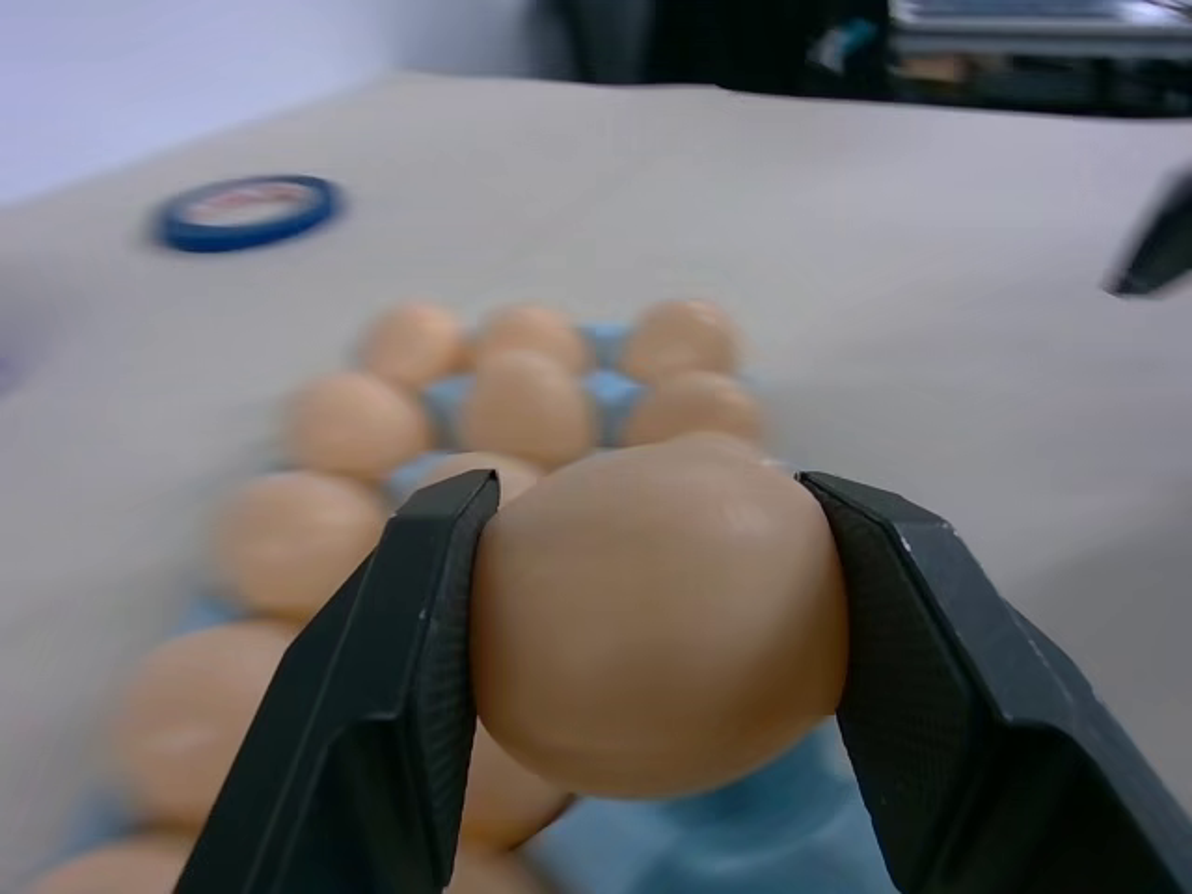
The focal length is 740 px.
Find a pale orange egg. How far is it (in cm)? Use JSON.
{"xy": [416, 345], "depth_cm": 26.7}
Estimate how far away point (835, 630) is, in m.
0.082
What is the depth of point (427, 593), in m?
0.069
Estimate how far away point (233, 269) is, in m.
0.420
